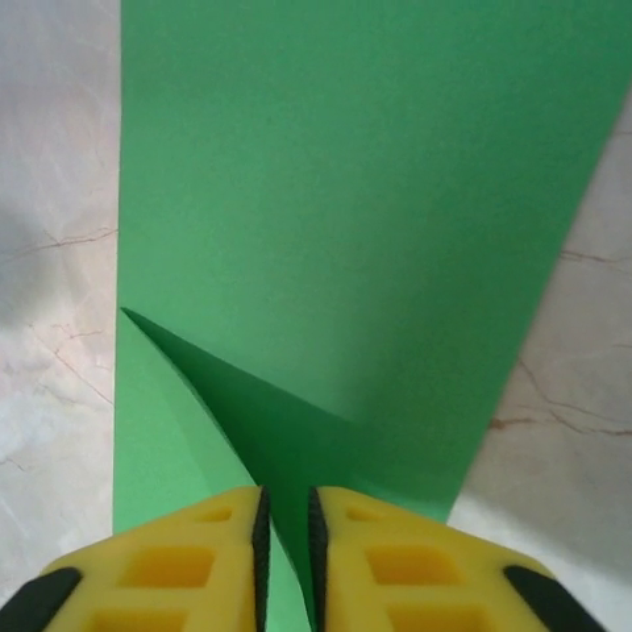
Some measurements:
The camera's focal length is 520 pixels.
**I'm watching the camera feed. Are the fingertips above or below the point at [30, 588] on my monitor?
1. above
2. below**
1.

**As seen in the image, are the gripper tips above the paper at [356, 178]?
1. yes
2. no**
2.

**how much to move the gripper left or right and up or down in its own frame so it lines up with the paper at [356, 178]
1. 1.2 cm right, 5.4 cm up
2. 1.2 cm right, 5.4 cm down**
1.

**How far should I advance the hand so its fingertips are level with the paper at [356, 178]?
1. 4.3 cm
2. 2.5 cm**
2.

